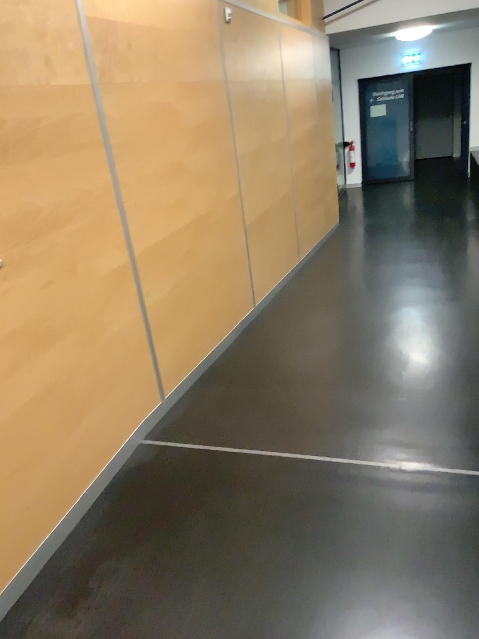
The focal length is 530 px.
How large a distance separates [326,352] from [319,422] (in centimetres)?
86

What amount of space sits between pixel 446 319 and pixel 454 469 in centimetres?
179

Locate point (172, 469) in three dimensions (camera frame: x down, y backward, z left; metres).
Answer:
(0.67, -2.28, 0.28)

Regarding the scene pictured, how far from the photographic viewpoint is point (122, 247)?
2367 millimetres

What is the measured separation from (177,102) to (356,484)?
84.1 inches

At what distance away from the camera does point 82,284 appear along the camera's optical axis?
6.86 ft

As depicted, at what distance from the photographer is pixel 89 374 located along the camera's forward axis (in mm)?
2137

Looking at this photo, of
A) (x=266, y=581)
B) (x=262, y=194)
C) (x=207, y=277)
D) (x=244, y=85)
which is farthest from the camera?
(x=262, y=194)

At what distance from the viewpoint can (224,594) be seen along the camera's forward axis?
64.8 inches

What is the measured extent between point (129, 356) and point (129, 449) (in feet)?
1.37

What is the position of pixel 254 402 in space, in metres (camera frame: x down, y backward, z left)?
(0.46, -2.75, -0.08)

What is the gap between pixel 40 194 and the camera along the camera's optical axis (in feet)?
6.08

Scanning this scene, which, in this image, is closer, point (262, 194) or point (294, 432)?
point (294, 432)

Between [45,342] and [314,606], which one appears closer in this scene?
[314,606]

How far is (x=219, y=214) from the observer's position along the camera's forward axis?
11.4 feet

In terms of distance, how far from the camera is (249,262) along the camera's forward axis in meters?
4.09

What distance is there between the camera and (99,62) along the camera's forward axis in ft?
7.15

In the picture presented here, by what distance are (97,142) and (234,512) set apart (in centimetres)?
156

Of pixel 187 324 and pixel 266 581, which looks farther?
pixel 187 324

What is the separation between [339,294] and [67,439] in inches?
115

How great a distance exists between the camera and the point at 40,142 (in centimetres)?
185

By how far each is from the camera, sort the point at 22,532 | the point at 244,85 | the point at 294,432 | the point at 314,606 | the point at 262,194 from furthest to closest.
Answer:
the point at 262,194
the point at 244,85
the point at 294,432
the point at 22,532
the point at 314,606

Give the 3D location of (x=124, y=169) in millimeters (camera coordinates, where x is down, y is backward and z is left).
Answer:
(-640, -2379, 510)
